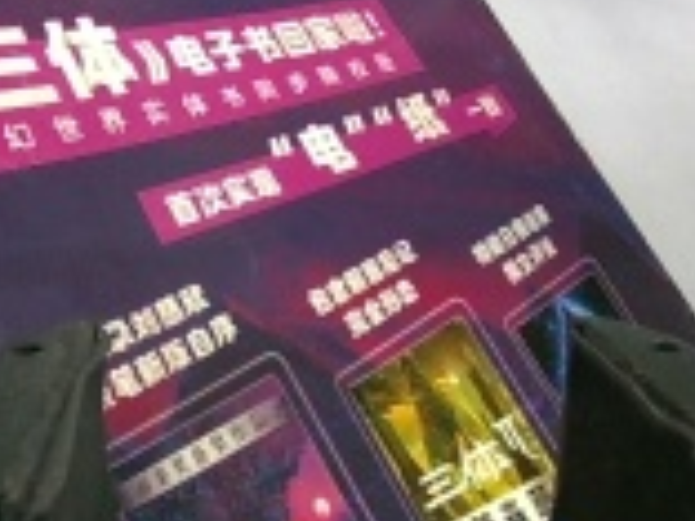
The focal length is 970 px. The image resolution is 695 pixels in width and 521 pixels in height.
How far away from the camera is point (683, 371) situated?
9.2 cm

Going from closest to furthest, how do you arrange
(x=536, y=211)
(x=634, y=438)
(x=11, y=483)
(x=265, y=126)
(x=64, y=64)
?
1. (x=11, y=483)
2. (x=634, y=438)
3. (x=64, y=64)
4. (x=265, y=126)
5. (x=536, y=211)

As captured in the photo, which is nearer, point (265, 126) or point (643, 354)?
point (643, 354)

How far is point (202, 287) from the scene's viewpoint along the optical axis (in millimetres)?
149

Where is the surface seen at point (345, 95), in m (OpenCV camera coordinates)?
(-0.001, -0.033, 0.201)

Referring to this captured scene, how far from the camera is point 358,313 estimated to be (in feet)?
0.548

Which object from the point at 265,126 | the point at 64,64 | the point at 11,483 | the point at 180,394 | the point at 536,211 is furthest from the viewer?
the point at 536,211

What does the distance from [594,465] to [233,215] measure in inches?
3.29

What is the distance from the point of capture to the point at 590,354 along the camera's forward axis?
0.098m

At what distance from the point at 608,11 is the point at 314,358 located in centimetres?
22.5

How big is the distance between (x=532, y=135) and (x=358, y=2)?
0.053 metres

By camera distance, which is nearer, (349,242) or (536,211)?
(349,242)

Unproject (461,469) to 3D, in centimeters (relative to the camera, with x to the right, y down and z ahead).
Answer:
(1.8, 3.5, 16.0)

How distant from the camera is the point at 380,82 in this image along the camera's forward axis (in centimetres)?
21.2

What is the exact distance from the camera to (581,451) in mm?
99

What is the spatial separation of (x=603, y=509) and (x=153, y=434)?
0.062 meters

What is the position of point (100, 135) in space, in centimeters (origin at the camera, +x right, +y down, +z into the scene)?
(-4.0, -2.0, 15.3)

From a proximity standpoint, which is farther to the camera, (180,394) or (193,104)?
(193,104)

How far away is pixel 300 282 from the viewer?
0.533 feet

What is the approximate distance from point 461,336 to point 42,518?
118mm

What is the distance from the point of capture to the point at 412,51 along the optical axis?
0.227 metres

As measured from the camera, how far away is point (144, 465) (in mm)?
126

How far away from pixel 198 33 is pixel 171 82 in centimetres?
1.7
